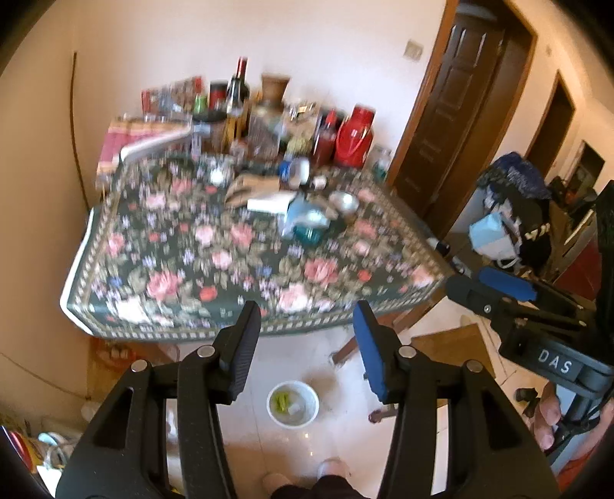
In camera coordinates, the spot at column 278, row 256 has a depth of 39.8 cm.
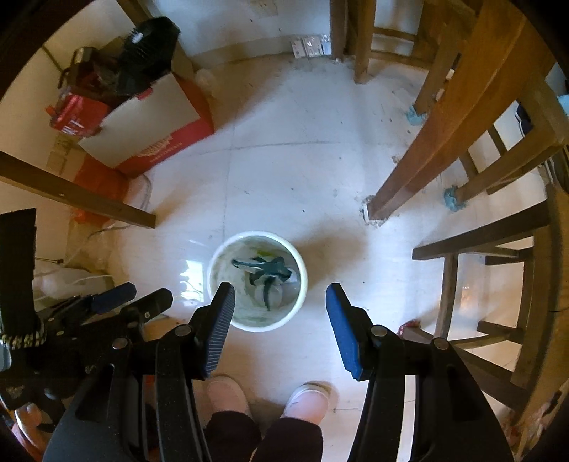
In camera coordinates, the spot at column 164, row 183 has a depth of 65.3 cm.
